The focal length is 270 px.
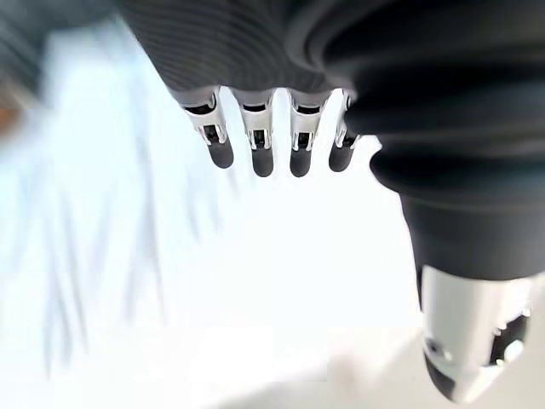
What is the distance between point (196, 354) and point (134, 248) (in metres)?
0.154

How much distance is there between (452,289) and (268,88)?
0.074 meters

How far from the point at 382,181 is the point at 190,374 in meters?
0.321

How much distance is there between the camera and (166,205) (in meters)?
0.359

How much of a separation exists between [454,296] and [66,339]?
406 millimetres

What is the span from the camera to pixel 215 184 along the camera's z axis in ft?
1.194

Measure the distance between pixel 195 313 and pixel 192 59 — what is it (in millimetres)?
299

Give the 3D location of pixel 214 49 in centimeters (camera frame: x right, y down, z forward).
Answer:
(-1.7, -4.4, 7.0)

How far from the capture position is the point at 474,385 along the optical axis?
0.073 metres

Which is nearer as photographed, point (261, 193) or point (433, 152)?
point (433, 152)

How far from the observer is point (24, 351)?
31.6 centimetres

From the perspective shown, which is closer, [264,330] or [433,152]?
[433,152]

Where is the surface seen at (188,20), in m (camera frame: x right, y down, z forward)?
(-0.021, -0.046, 0.062)

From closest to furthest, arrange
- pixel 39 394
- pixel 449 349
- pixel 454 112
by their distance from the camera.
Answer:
pixel 454 112, pixel 449 349, pixel 39 394

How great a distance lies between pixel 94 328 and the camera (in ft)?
1.044

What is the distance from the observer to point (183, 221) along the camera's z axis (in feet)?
1.150

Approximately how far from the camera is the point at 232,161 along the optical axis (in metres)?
0.169

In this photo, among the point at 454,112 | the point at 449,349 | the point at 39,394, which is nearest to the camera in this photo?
the point at 454,112

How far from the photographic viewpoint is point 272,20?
0.057 meters

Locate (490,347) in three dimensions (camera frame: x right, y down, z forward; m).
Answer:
(0.052, 0.031, 0.066)

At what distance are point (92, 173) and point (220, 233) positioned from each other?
213 mm

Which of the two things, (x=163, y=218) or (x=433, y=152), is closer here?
(x=433, y=152)

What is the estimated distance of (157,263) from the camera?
33.6 cm
